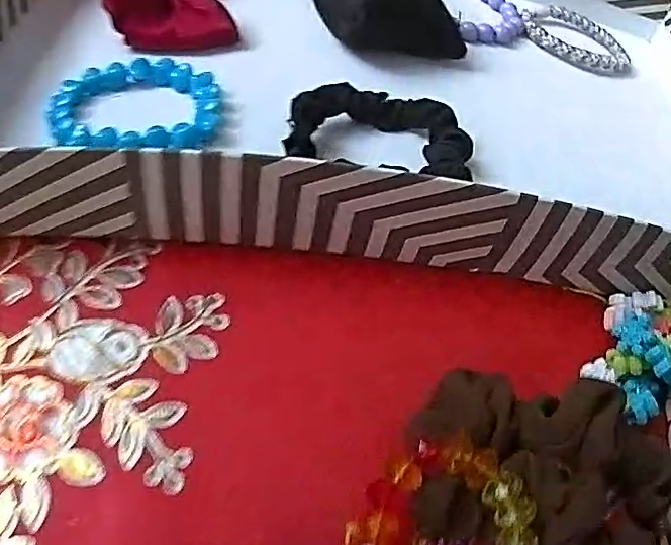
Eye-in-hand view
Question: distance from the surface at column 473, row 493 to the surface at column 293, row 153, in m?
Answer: 0.118 meters.

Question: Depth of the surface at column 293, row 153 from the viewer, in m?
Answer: 0.197 meters.

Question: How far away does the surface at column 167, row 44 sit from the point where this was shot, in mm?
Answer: 243 millimeters.

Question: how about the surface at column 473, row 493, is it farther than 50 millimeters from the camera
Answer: Yes.

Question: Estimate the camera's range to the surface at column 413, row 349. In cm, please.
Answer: 17.2 centimeters.

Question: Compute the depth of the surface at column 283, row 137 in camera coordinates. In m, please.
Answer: 0.218 meters.

